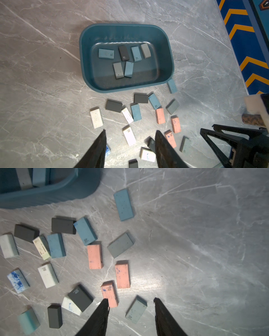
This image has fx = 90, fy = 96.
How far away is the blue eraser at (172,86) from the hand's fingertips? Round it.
27 centimetres, roughly.
